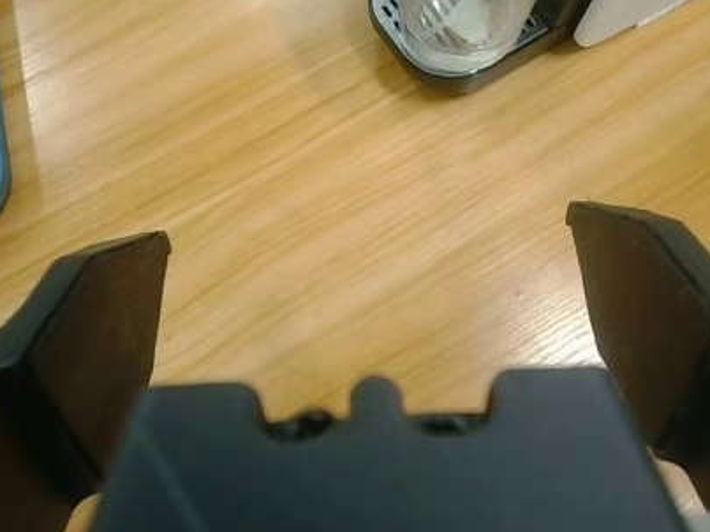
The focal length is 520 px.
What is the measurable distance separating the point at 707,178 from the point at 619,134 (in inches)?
2.06

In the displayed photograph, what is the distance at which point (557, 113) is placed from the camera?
293mm

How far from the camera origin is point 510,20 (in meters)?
0.243

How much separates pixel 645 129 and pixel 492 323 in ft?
0.467

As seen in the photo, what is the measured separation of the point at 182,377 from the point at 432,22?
0.683 feet

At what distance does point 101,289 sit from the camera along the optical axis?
0.309ft

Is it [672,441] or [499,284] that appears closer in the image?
[672,441]

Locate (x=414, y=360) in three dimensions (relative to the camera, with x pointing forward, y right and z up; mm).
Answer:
(259, 30, -47)

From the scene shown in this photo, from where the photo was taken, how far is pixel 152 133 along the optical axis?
0.955 feet

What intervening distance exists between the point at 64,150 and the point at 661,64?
34.0cm

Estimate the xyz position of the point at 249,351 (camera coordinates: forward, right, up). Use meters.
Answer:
(0.261, -0.053, -0.043)

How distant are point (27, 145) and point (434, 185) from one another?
0.223 m

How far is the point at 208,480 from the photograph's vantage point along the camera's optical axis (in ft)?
0.162

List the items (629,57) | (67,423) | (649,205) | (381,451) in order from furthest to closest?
1. (629,57)
2. (649,205)
3. (67,423)
4. (381,451)

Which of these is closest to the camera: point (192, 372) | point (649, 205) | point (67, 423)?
point (67, 423)

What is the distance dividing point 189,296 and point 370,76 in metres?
0.158

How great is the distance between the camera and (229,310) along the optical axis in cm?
26.6

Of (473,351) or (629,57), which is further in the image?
(629,57)

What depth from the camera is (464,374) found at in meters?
0.257

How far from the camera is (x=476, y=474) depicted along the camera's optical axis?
0.157ft

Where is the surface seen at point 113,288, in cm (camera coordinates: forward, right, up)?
(9.9, -4.5, -0.4)

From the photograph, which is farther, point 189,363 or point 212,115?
point 212,115

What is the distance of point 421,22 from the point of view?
9.81 inches
